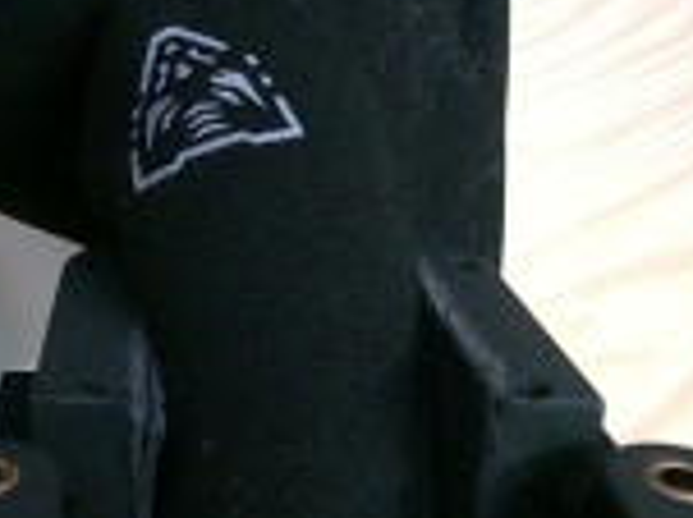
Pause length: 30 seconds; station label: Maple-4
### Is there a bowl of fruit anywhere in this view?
No, there isn't.

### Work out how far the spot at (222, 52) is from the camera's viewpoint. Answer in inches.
4.0 inches

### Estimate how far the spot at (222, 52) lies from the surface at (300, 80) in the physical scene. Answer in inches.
0.3 inches

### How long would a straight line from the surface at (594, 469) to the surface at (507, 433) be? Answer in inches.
0.3 inches

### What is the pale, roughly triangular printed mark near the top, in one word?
Logo

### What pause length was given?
The pause length given was 30 seconds.

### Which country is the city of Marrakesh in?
Marrakesh is in Morocco.

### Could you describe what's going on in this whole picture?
A dark piece of fabric with a pale, angular emblem fills most of the view, with bits of lint on it. Two black gripper jaws sit on either side of it near the bottom. A light surface with a wood-like grain shows on the right.

